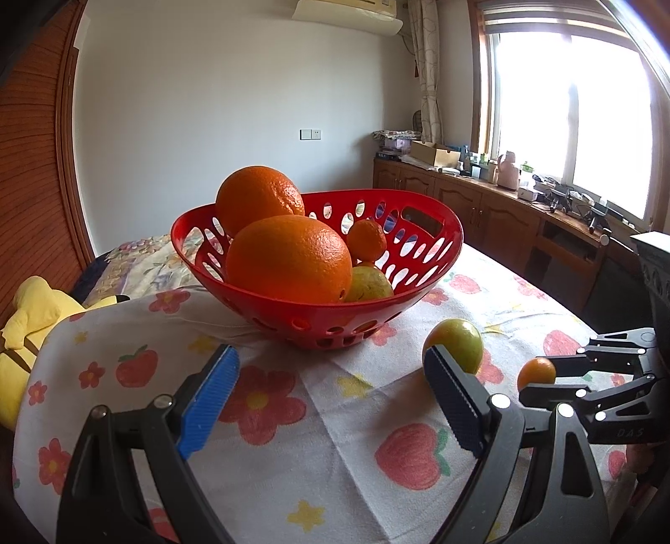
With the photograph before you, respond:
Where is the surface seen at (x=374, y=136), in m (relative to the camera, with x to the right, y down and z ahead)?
(0.361, -1.216, 1.958)

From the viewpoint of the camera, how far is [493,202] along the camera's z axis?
1.147 m

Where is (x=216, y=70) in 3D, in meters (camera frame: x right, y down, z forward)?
(-0.838, -1.487, 1.250)

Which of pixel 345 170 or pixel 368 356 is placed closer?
pixel 368 356

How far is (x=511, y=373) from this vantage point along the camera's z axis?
0.179 metres

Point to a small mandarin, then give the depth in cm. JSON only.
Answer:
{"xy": [367, 239], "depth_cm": 25.8}

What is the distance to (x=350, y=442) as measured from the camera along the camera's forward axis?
140mm

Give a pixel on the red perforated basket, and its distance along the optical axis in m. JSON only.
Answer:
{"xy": [419, 289], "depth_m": 0.136}

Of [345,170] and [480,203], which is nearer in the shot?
[480,203]

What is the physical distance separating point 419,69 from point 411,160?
0.856 metres

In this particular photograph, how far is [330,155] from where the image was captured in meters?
1.946

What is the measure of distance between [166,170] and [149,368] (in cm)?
190.8

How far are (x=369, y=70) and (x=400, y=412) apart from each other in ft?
7.784

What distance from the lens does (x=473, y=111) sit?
1.392 meters

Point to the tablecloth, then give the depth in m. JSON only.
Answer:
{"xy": [335, 440], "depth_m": 0.141}

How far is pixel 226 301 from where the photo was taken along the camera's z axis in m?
0.143

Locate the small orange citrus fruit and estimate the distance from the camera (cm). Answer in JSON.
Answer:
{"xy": [537, 373], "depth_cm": 12.9}

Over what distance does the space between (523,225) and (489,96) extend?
44.83 inches

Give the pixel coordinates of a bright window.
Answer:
(565, 117)

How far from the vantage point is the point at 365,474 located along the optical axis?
0.120 metres

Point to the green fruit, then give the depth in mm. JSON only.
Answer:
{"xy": [457, 341], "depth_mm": 161}

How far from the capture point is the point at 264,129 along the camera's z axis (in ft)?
5.405
